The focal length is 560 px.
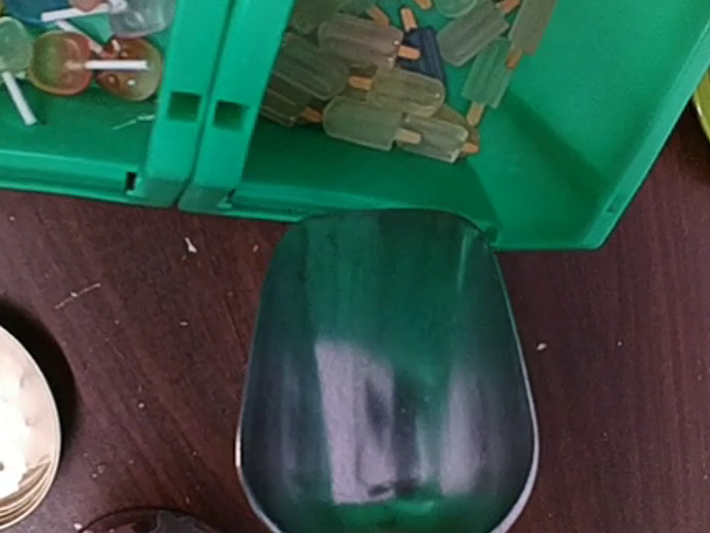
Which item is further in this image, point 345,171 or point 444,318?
point 345,171

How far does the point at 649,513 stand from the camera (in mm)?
290

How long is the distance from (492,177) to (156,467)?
0.166 metres

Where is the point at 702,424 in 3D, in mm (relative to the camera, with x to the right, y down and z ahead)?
(221, 98, 300)

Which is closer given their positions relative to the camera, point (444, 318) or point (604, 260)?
point (444, 318)

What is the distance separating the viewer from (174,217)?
18.9cm

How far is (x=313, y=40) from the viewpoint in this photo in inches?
6.79

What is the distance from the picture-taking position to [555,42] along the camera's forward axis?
0.580 ft

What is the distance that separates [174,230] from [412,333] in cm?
11.4

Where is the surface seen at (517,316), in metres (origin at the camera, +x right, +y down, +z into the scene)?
(0.072, 0.022, 0.240)

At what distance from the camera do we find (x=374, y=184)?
0.183 meters

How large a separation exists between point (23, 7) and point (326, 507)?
160 mm

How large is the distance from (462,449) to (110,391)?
0.140 metres

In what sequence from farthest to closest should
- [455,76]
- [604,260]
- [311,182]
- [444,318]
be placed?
[604,260], [455,76], [311,182], [444,318]

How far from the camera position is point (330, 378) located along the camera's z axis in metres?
0.102

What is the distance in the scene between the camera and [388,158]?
197mm

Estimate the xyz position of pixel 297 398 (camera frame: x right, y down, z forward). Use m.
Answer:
(-0.011, 0.024, 0.101)

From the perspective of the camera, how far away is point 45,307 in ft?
0.575

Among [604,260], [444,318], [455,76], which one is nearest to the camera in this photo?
[444,318]

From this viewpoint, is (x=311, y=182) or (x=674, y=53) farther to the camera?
(x=311, y=182)

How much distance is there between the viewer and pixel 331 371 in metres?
0.103

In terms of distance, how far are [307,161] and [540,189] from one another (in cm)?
7.9

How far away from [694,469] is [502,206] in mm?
248
